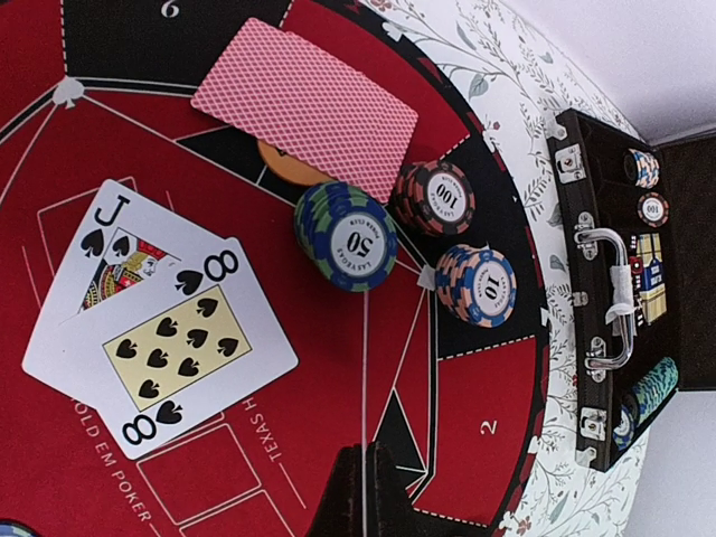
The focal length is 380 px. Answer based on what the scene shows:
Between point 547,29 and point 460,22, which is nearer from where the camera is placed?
point 460,22

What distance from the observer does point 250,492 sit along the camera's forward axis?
146 mm

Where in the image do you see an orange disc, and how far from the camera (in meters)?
[293,168], 0.169 meters

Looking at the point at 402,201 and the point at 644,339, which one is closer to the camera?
the point at 402,201

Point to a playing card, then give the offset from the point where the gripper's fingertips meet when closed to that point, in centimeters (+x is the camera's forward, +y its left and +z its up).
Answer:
(252,347), offset (6.2, 4.7, 1.8)

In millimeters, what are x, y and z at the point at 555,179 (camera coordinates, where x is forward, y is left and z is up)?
(274, -157, 69)

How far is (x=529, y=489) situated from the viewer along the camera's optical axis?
23.5 centimetres

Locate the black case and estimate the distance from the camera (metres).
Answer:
[621,291], 0.222 metres

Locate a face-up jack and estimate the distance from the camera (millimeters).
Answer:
(112,252), 131 millimeters

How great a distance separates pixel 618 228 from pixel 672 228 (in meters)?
0.12

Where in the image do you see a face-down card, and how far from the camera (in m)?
(304,106), 0.174 m

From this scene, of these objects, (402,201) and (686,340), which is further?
(686,340)

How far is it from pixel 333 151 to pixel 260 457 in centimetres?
14.6

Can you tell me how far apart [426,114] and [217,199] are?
0.13 metres

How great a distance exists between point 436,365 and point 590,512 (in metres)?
0.28

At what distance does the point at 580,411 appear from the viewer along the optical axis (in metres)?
0.27

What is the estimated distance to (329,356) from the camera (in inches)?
6.74

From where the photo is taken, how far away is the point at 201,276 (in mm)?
148

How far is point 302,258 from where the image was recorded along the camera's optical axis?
17.0cm

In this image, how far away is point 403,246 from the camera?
19.6cm

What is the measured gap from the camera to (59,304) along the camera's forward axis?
0.12 m

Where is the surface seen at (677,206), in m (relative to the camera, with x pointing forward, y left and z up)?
(0.333, -0.368, 0.069)
